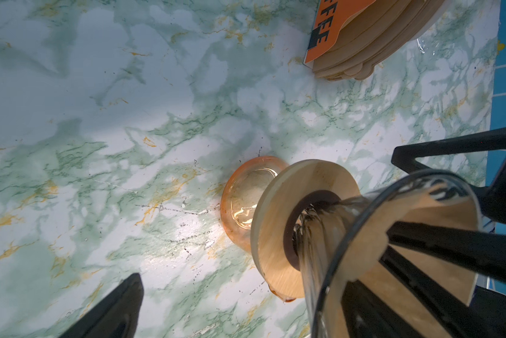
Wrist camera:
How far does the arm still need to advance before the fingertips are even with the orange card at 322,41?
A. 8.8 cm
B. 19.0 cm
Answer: B
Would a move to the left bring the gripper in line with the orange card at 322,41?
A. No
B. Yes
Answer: A
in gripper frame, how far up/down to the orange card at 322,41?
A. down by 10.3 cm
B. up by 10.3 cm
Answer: B
